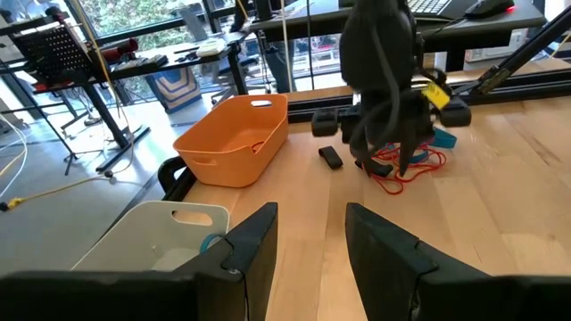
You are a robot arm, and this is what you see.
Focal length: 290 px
Which is closer to where the photo was taken from, the orange basket located at (234,138) or the grey basket located at (153,236)?
The grey basket

For my lab report, what is the width of the orange basket located at (234,138) (m)? A rough figure will do.
0.22 meters

